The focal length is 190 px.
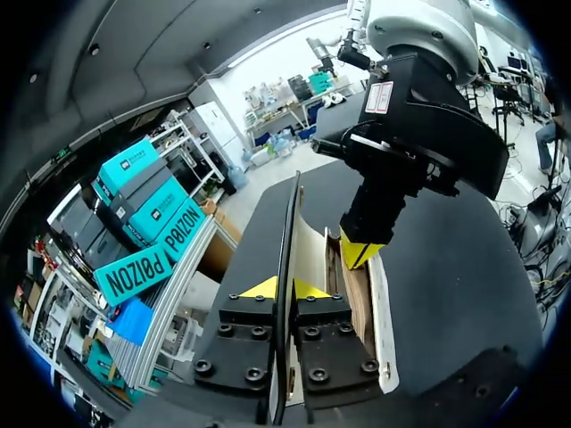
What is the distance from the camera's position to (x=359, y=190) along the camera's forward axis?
5.77 inches

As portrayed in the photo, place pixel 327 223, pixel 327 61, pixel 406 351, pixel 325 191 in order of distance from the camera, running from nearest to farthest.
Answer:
1. pixel 406 351
2. pixel 327 223
3. pixel 325 191
4. pixel 327 61

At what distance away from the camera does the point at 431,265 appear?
0.241 metres

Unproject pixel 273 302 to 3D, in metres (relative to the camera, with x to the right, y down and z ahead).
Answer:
(-0.006, 0.043, 0.083)

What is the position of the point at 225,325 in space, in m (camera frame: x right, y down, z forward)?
(-0.026, 0.049, 0.068)

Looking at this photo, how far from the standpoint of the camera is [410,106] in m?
0.072

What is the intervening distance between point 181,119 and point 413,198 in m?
4.403

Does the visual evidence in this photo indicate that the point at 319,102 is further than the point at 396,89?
Yes

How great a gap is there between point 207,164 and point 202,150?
33.1 centimetres

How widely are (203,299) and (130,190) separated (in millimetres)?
850

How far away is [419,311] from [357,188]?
37.8 cm

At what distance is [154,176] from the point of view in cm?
78.3

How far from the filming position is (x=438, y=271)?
22.4 centimetres

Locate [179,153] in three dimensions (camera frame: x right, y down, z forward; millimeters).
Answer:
(-1960, -1093, 3009)

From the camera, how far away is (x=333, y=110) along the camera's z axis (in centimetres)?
153.4

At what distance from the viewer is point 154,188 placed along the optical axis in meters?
0.770

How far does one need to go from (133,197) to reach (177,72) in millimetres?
4248

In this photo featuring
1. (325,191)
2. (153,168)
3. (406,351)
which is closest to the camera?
(406,351)

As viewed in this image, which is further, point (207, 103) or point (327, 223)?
point (207, 103)

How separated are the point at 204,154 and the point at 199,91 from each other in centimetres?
219.1

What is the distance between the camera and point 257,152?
14.493 ft

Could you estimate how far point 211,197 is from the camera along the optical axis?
373.1cm
